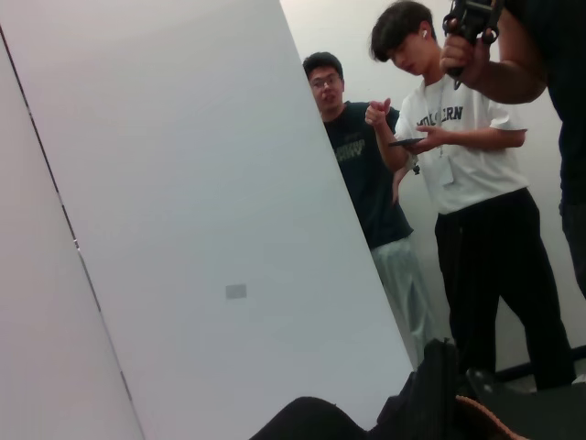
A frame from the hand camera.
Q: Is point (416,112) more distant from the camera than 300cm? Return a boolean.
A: False
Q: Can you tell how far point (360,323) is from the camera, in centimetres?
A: 79.3cm.
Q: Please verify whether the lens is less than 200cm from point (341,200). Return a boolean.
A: True
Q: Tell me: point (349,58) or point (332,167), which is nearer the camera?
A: Point (332,167).
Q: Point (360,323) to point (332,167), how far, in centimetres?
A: 22.5cm.
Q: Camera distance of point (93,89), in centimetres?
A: 80.9cm.
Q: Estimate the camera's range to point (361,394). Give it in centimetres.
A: 79.7cm.
